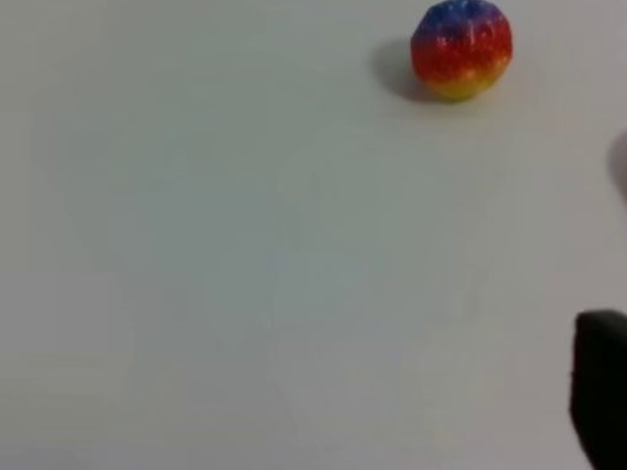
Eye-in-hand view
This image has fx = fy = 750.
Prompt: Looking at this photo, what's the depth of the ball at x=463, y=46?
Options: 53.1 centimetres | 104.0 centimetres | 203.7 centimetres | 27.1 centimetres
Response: 53.1 centimetres

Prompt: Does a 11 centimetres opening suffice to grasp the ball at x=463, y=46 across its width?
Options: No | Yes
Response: Yes

